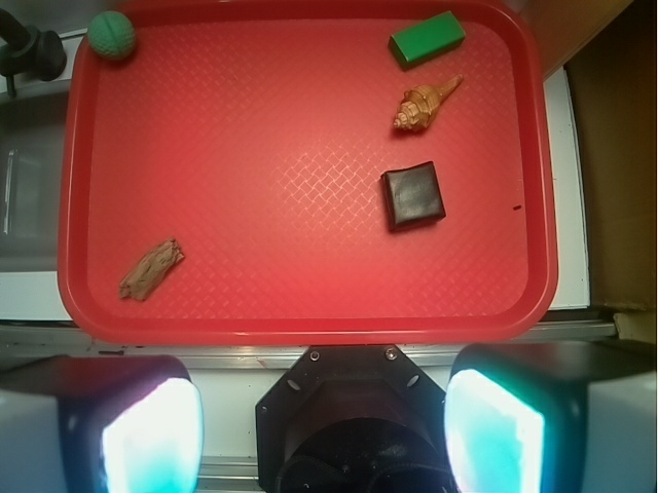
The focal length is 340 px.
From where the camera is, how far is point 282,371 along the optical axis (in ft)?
0.970

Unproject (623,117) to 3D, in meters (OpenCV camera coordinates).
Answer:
(0.261, -0.113, 0.255)

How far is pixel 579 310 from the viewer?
29.4cm

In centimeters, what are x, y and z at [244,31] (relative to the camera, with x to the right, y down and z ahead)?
(-6.5, -21.1, 31.4)

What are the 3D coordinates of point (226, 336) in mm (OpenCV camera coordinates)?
(-71, 71, 281)

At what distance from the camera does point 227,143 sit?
1.007ft

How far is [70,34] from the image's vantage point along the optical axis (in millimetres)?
320

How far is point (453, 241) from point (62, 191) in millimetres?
352

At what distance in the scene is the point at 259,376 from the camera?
0.970 ft

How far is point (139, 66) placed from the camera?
1.029 feet

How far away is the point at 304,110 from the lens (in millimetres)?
307

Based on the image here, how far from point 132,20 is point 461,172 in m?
0.346

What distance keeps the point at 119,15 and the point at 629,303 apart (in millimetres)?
520

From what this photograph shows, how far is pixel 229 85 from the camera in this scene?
0.310 metres

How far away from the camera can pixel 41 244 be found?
31.1 centimetres

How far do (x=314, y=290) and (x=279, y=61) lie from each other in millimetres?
215

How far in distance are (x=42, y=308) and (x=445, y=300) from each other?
37.5cm

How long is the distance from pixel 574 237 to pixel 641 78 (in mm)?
143
